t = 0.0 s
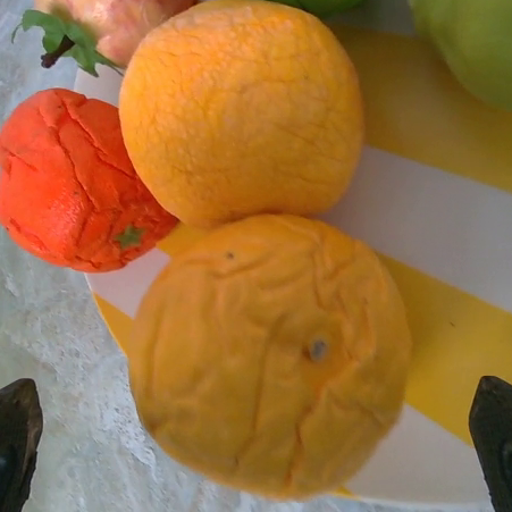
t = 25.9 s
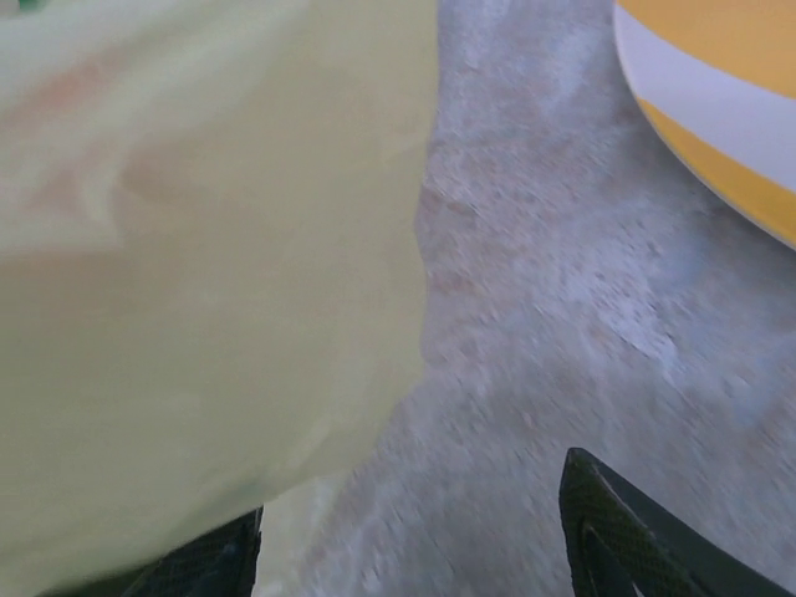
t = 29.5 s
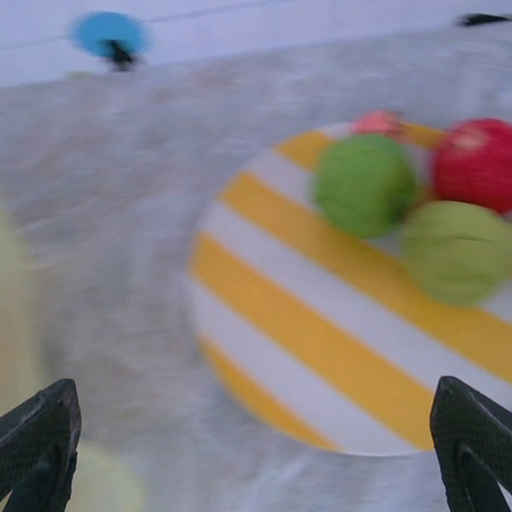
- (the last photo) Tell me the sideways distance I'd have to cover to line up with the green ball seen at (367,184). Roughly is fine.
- About 3 inches to the right, I think.
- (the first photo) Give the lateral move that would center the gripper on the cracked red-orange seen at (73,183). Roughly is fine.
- That's 2 inches to the left.
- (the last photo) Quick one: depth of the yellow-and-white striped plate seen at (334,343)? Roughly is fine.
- Close to 12 inches.
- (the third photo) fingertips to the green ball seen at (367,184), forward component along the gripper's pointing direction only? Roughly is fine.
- 8 inches more.
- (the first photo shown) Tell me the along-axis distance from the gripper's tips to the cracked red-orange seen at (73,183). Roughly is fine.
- About 2 inches along the axis.
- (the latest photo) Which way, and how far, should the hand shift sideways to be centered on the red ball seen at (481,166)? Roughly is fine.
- My estimate is 5 inches to the right.
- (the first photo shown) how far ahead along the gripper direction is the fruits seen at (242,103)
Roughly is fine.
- 1 inch in the pointing direction.
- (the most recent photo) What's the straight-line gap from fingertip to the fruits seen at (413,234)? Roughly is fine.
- The gap is 8 inches.
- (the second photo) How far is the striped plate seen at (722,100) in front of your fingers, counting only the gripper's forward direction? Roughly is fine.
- The striped plate seen at (722,100): 3 inches.
